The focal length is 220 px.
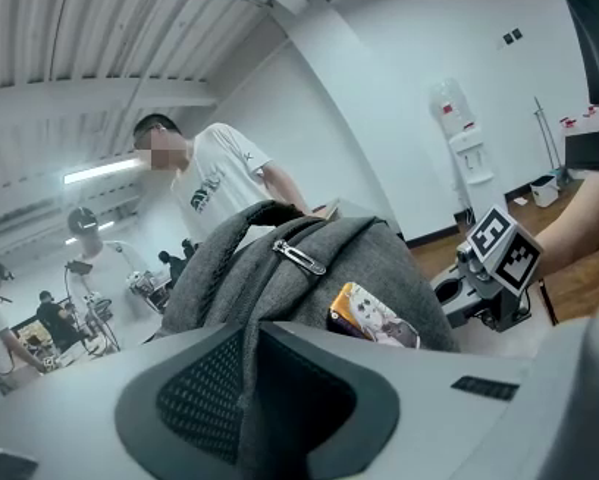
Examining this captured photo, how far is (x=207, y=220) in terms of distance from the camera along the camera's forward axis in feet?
2.850

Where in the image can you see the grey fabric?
(264, 426)

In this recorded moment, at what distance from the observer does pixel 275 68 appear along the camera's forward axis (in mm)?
2186

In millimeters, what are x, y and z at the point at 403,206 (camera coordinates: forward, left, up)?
(2314, -1104, 334)

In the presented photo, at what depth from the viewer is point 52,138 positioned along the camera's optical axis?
4.392 feet

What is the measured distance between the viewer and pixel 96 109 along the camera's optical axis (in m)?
1.254

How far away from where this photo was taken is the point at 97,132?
1.848 metres

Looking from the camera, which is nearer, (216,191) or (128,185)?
(216,191)

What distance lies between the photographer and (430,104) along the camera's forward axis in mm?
1829

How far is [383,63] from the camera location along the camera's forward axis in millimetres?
1772

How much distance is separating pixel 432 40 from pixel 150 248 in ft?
19.804

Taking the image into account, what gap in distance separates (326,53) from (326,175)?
1.374 metres

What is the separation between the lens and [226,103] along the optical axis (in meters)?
2.554

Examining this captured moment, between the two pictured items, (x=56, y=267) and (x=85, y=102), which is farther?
(x=56, y=267)

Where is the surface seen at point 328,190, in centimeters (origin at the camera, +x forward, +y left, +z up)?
(276.7, -36.9, 61.8)

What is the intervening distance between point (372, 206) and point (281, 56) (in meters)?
2.102

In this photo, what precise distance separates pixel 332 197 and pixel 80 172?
2.975m

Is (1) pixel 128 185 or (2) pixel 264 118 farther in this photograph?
(1) pixel 128 185
